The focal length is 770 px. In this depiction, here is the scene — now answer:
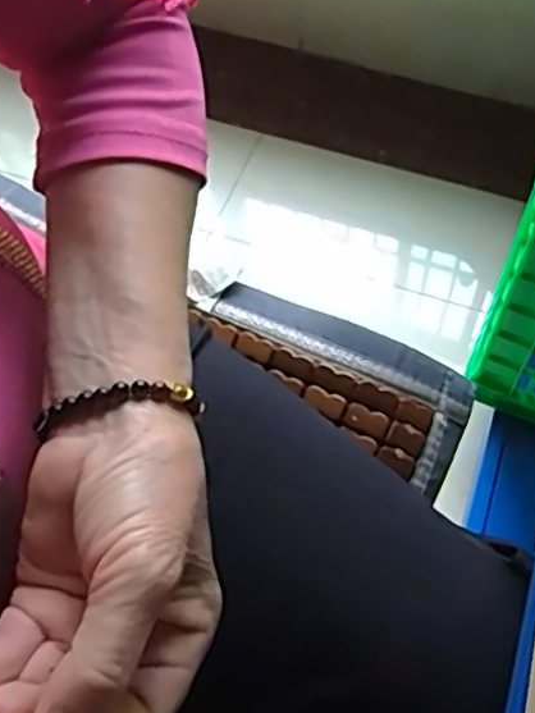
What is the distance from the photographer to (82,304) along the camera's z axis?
29.7 centimetres

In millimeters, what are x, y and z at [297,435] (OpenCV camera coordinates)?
(21, 46, 477)

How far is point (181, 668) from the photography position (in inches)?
10.79

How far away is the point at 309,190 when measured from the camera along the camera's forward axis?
1.290 metres

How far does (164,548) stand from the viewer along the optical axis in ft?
0.823

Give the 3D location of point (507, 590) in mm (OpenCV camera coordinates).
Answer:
(131, 124, 418)

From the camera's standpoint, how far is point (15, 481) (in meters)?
0.318

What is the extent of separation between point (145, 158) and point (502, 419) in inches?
27.98

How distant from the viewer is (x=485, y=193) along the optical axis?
1175 millimetres

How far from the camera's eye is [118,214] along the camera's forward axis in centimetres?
30.0

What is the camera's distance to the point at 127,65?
0.313m

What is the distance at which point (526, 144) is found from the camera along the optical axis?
1236mm

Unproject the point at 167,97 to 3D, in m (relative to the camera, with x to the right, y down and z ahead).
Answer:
(-0.041, -0.110, 0.319)

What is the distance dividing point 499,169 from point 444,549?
939 mm
